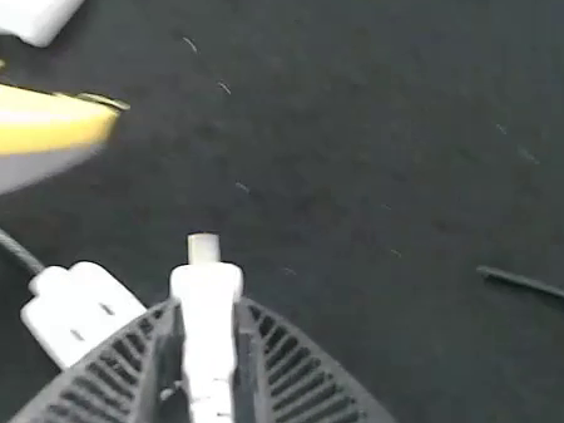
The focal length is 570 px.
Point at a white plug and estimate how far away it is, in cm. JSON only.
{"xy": [82, 304], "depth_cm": 17.5}
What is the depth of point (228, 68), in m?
0.24
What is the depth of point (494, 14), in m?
0.27
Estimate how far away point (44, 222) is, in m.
0.21
